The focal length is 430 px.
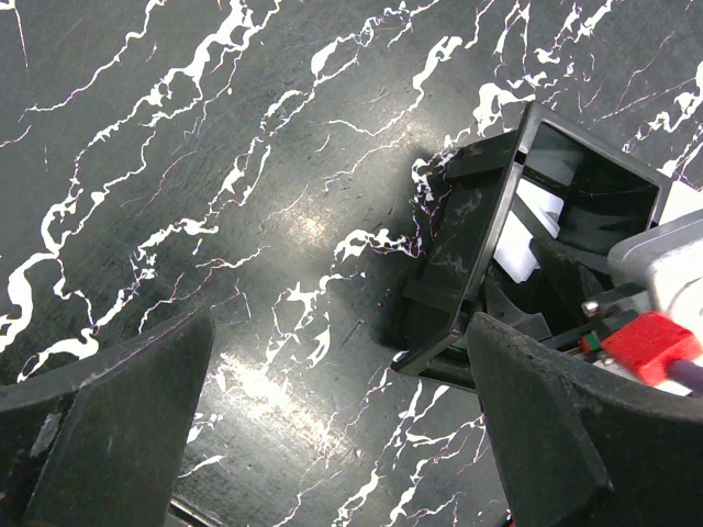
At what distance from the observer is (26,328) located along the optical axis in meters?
0.252

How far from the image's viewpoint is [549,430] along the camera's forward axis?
0.090 m

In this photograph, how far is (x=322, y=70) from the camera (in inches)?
11.23

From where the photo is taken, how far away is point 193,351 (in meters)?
0.132

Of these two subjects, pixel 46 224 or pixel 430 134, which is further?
pixel 430 134

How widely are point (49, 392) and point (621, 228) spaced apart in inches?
12.81

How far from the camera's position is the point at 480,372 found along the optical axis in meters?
0.136

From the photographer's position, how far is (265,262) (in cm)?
28.6

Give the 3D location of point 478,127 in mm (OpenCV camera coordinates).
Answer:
(101, -104, 320)

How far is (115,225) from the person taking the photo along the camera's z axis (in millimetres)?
260

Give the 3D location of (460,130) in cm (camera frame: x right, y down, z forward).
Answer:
(8.6, -10.1, 31.6)

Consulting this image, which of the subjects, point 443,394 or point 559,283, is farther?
point 443,394

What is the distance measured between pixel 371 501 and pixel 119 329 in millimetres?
218

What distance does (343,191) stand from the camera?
0.970 feet

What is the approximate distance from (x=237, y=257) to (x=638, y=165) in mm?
260

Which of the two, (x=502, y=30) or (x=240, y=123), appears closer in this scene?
(x=240, y=123)

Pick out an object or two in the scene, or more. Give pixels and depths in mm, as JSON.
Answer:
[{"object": "tray", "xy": [462, 253], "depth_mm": 263}]

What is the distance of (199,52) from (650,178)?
0.294 metres
